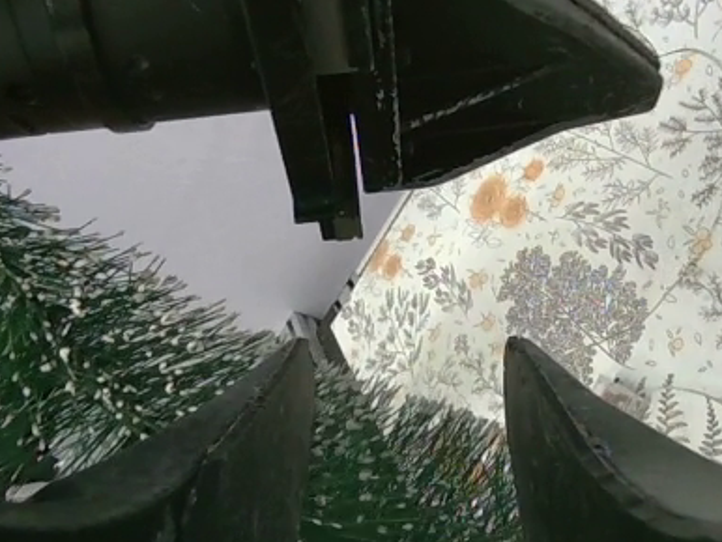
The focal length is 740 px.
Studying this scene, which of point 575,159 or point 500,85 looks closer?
point 500,85

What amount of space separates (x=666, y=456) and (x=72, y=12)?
129 millimetres

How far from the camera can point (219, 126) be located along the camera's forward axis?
761 millimetres

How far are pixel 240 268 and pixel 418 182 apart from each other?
0.680 metres

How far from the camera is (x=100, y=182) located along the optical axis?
0.758 metres

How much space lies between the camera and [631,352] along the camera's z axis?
1.537 feet

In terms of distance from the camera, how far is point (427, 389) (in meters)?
0.636

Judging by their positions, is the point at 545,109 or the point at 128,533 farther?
the point at 545,109

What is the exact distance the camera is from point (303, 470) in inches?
5.39

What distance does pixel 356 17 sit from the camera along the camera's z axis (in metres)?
0.137

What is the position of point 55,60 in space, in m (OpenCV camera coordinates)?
(-0.060, -0.042, 0.148)

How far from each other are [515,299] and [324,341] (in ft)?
1.041

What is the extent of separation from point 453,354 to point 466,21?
48.1cm

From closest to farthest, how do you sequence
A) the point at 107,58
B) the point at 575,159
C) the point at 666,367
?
the point at 107,58
the point at 666,367
the point at 575,159

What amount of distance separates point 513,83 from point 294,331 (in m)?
0.730

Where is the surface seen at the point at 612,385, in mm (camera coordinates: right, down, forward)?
(163, 74, 464)

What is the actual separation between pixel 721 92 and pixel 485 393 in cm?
27.9

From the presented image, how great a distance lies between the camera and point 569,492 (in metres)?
0.089

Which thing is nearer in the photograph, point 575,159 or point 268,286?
point 575,159

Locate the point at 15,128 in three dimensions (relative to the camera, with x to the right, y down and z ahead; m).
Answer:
(-0.075, -0.031, 0.163)

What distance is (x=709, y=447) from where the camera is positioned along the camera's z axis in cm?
40.1

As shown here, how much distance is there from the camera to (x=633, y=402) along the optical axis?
44.6cm

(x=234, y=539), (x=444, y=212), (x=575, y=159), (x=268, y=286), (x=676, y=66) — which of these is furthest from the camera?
(x=268, y=286)
